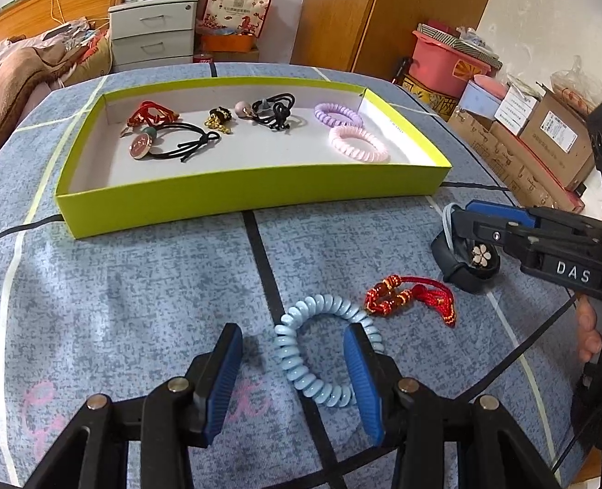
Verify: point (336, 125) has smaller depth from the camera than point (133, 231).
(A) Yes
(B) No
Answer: (B) No
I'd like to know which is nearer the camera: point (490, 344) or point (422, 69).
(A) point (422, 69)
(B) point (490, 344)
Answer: (B) point (490, 344)
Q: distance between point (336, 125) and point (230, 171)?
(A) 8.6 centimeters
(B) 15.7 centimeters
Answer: (B) 15.7 centimeters
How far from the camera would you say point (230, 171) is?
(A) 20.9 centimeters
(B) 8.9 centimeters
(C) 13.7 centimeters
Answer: (C) 13.7 centimeters
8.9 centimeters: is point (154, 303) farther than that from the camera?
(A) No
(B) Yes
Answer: (B) Yes
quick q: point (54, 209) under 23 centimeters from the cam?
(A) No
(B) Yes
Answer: (B) Yes
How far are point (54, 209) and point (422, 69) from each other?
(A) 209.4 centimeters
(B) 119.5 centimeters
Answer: (B) 119.5 centimeters
